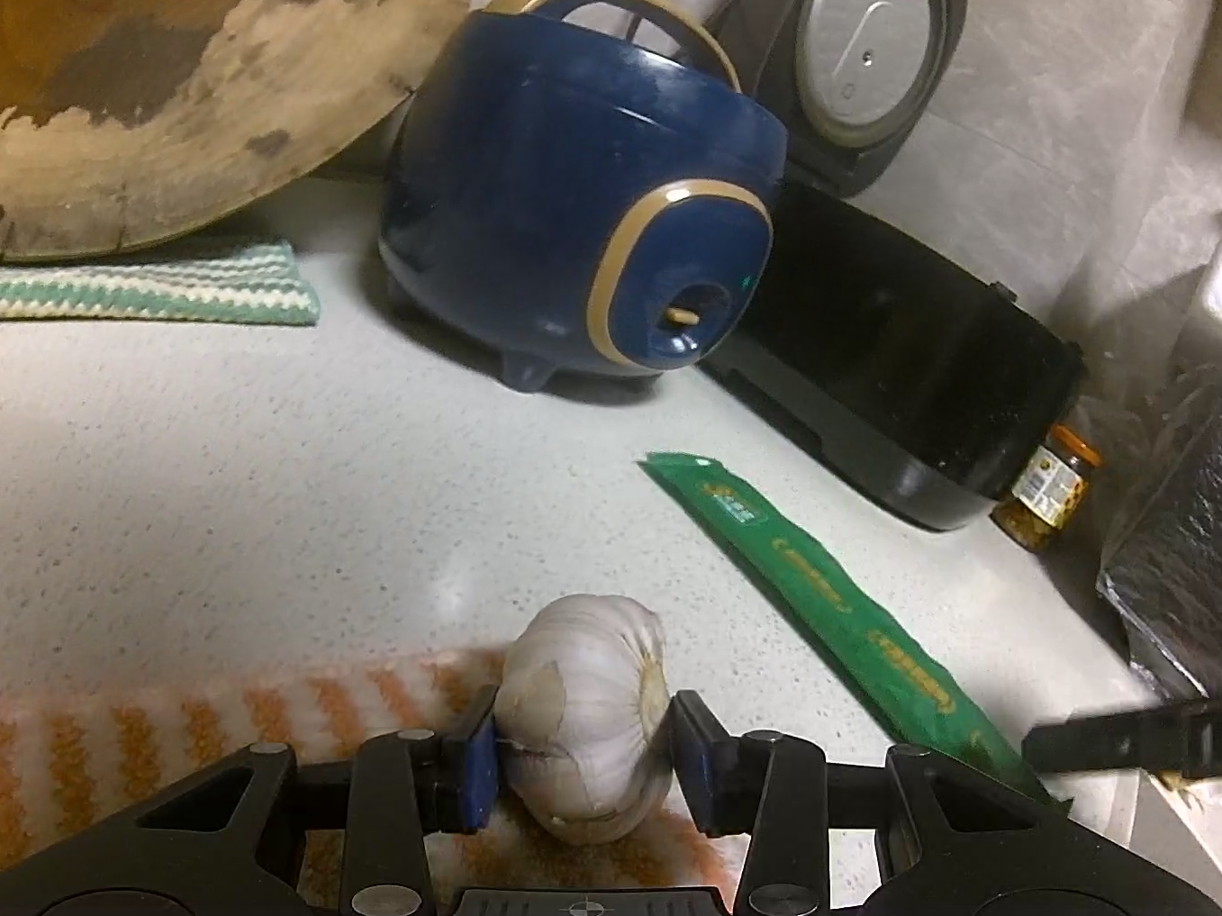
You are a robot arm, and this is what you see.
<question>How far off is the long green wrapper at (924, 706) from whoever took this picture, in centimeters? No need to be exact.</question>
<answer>23 cm</answer>
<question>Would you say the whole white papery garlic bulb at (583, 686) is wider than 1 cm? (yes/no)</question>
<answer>yes</answer>
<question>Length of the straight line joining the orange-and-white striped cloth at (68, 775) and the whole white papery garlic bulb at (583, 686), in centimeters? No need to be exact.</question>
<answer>11 cm</answer>
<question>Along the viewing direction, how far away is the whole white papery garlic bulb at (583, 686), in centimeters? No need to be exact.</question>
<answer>13 cm</answer>
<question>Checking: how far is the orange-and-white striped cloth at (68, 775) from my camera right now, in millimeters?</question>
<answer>106 mm</answer>
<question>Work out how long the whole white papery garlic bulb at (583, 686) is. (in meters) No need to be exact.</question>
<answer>0.05 m</answer>
